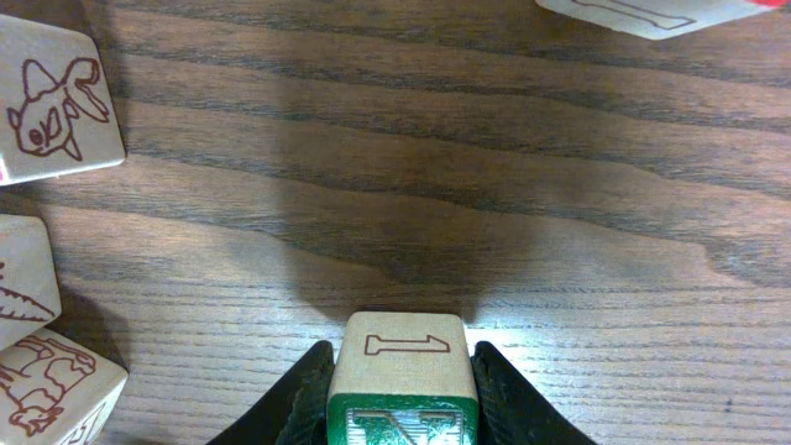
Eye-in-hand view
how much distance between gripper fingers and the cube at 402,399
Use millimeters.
I'd put it at 20 mm.
